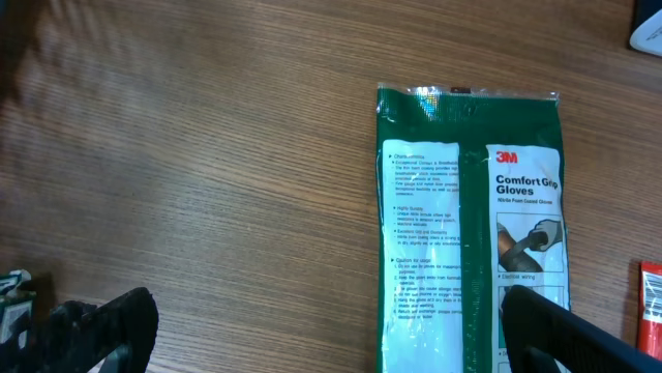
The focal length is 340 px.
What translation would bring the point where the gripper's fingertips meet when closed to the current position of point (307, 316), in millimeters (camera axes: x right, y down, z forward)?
(-16, 52, 129)

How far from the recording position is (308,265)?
0.23 m

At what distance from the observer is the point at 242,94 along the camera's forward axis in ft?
0.79

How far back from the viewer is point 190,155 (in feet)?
0.77

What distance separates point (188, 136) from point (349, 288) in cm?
15.4

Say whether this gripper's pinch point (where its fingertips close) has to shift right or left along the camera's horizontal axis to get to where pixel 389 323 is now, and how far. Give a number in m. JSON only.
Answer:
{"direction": "right", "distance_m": 0.037}

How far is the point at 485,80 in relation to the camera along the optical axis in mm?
252

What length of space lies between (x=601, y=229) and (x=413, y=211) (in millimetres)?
144

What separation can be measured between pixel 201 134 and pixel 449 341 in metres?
0.21

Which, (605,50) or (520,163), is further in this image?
(605,50)

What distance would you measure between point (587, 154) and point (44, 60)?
1.317 ft

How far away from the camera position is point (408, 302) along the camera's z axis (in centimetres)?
21.4

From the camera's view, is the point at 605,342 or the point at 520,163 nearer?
the point at 605,342

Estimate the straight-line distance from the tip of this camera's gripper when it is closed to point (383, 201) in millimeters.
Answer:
137

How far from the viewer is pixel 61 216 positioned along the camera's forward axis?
225mm

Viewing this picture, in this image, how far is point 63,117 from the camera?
0.23m

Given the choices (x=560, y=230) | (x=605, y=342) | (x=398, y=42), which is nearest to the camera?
(x=605, y=342)

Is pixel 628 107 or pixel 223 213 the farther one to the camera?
pixel 628 107

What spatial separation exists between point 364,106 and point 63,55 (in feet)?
0.72

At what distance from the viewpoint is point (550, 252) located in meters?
0.23

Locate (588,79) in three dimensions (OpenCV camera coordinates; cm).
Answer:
(19.7, -8.3, 25.6)

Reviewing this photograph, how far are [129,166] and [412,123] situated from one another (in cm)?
20.0

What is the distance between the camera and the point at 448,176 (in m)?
0.23

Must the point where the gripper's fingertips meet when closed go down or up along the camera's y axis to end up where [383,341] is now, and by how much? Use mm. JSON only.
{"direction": "down", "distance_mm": 63}

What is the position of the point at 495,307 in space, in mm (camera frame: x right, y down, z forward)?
(105, 77, 215)

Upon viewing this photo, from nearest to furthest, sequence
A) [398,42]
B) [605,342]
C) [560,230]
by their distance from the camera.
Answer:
[605,342] → [560,230] → [398,42]

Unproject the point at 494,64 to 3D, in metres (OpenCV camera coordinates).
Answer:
(0.124, -0.093, 0.254)
